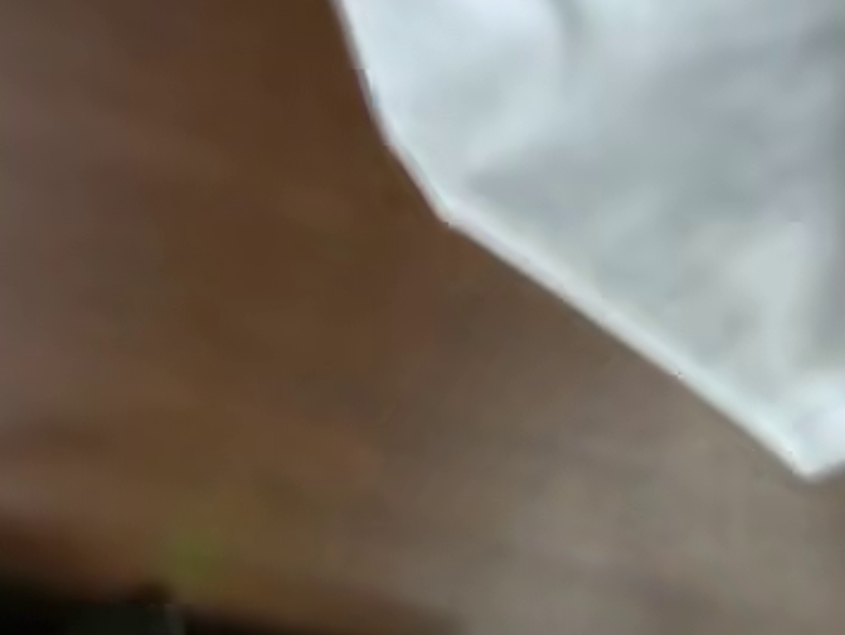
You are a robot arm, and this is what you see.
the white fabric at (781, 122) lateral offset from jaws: Right 56 mm.
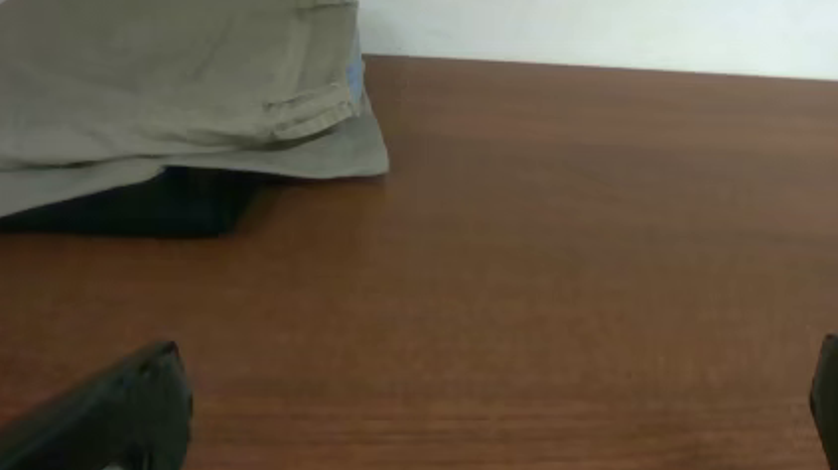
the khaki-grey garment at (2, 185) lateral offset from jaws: Left 279 mm.
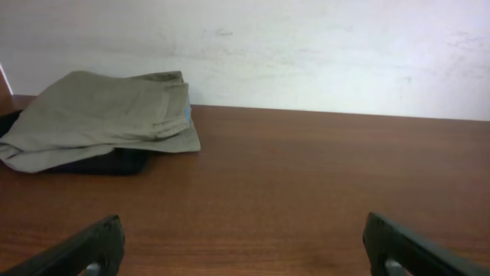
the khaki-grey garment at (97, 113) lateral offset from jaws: Left 252 mm.
